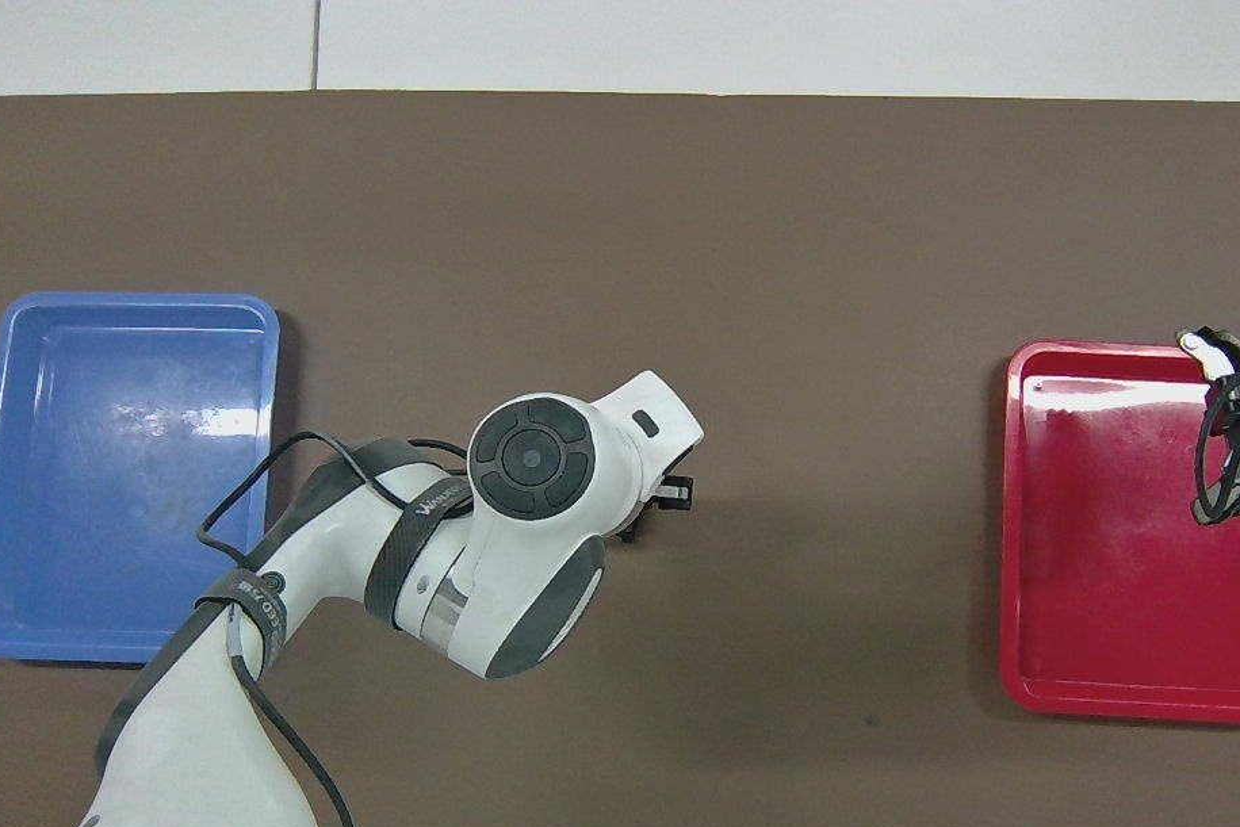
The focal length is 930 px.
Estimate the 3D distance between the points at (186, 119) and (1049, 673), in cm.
96.9
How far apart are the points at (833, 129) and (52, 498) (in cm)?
80.6
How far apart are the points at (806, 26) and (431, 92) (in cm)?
37.2
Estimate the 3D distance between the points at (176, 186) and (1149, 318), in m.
0.936
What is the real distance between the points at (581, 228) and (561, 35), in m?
0.201
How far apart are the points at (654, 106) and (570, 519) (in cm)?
54.3
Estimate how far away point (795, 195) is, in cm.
88.6
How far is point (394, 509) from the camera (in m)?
0.541
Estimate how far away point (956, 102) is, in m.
0.897
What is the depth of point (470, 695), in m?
0.838
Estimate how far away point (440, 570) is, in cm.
53.6
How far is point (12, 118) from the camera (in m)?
0.909
